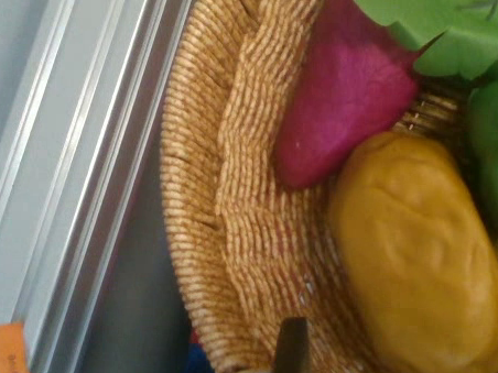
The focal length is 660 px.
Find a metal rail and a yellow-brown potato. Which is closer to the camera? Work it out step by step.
Metal rail: at (77, 199), depth ~ 37.0 cm
Yellow-brown potato: at (423, 259), depth ~ 20.6 cm
Depths: 20.6 < 37.0
Closer: yellow-brown potato
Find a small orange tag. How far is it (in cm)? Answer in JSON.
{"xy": [11, 353], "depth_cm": 36.6}
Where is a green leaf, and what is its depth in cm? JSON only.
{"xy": [472, 12], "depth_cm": 23.1}
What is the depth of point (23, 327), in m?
0.37
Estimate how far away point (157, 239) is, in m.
0.44
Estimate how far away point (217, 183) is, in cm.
23.0
